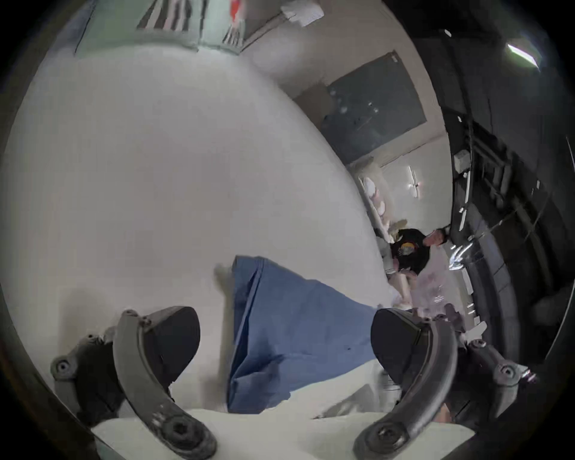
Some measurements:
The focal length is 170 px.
which one is more distant the spot at pixel <366, 128> or the spot at pixel <316, 104>
Answer: the spot at pixel <366, 128>
Give me the depth of the spot at pixel <431, 240>. In m, please.
Answer: 1.49 m
Say the depth of the spot at pixel <217, 219>. In m, please.
Answer: 0.16 m
What's the distance to the spot at pixel <193, 210> from the camera position in m?
Answer: 0.14 m
Checking: how far is the spot at pixel <366, 128> from the spot at pixel <193, 210> in m?
Answer: 3.21 m
Need depth of the spot at pixel <391, 157> from the camera. In m, please.
Answer: 2.76 m
